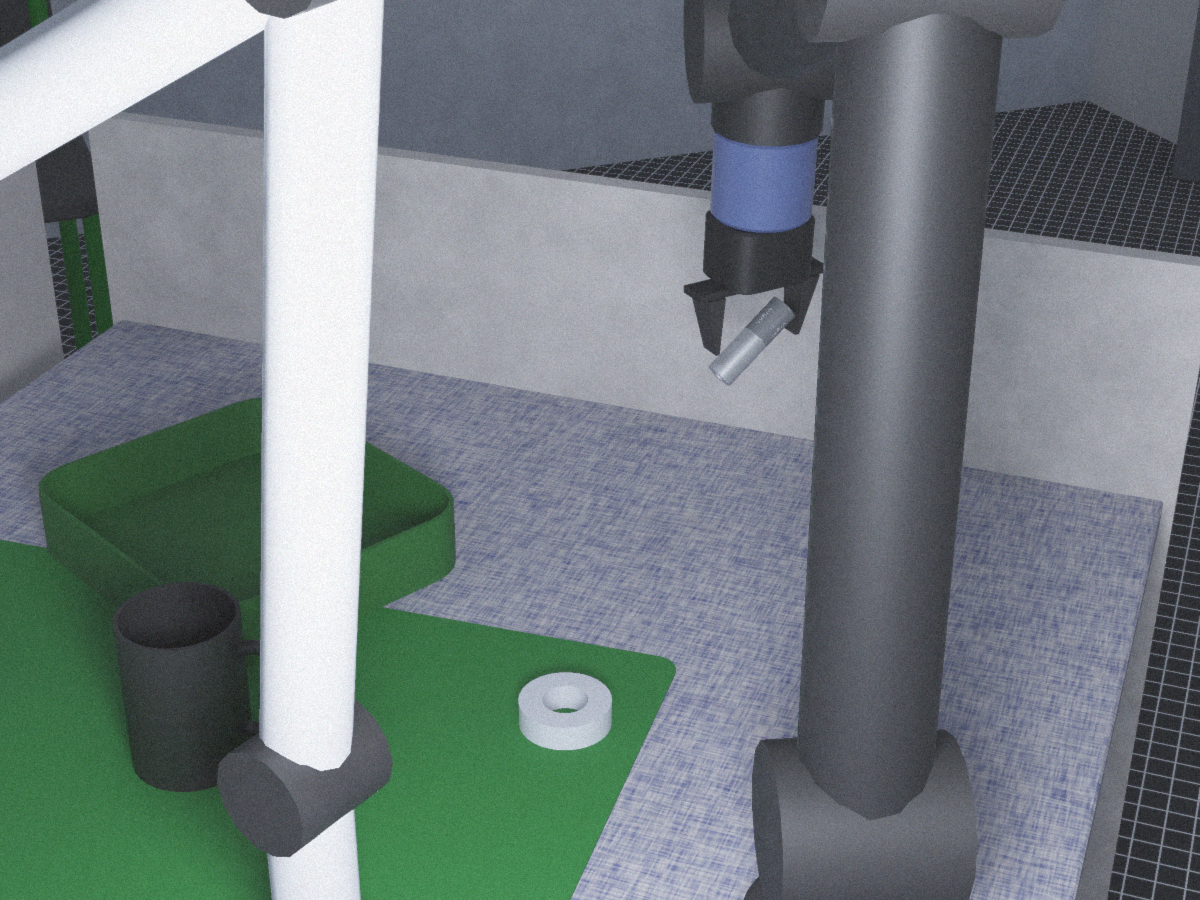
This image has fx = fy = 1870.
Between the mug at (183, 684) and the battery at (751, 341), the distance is 0.5 metres.
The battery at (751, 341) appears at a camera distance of 1.3 metres.
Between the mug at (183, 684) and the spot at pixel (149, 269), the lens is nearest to the mug at (183, 684).
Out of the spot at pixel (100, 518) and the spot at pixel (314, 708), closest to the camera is the spot at pixel (314, 708).
